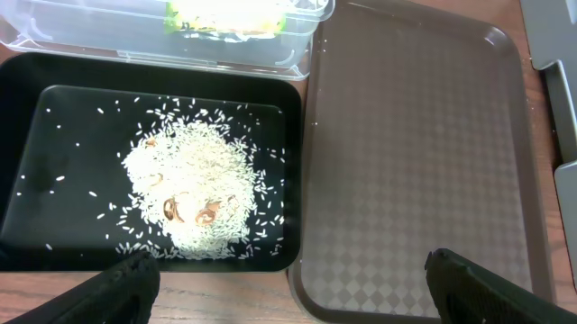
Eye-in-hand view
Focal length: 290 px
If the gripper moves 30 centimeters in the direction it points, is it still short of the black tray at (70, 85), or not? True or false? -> false
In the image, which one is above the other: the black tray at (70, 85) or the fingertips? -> the black tray at (70, 85)
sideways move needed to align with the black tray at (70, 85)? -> 22.5 centimeters left
